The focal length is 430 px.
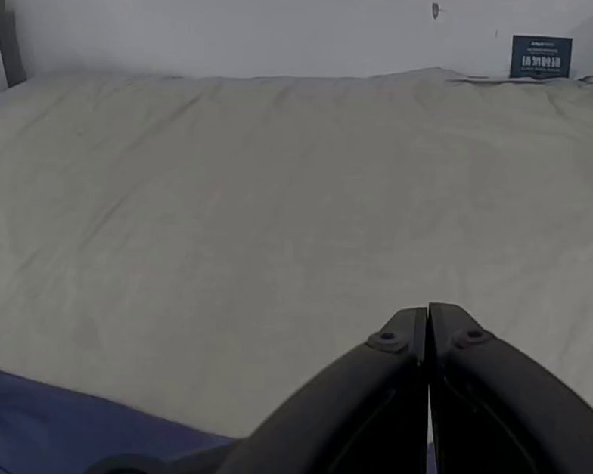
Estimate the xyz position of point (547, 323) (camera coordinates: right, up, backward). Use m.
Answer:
(0.243, -0.100, -0.384)

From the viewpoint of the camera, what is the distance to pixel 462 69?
1.057 meters

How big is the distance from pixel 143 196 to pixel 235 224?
182mm

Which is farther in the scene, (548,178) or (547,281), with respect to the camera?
(548,178)

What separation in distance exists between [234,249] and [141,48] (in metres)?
1.061

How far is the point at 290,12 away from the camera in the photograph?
1.097 meters

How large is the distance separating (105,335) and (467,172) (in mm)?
541

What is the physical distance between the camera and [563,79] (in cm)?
95.2

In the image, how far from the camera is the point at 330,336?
1.420 ft

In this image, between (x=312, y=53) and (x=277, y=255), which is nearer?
(x=277, y=255)

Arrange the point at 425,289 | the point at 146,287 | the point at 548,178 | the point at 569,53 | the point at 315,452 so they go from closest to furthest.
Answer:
1. the point at 315,452
2. the point at 425,289
3. the point at 146,287
4. the point at 548,178
5. the point at 569,53

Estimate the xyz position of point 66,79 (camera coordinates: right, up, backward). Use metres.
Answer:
(-0.815, 0.461, -1.309)

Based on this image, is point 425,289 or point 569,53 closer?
point 425,289

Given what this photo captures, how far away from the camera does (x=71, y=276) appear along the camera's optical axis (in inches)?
21.22

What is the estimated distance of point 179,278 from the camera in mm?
522

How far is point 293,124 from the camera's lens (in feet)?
2.750

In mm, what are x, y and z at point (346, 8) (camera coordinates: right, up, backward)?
(110, 610, -1046)

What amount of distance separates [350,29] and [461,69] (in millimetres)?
336

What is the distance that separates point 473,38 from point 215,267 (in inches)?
36.32

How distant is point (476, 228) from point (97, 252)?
50.3 cm

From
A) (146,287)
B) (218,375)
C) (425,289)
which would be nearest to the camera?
(218,375)

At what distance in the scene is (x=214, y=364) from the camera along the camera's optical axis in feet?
1.394

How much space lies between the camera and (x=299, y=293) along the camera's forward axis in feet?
1.581
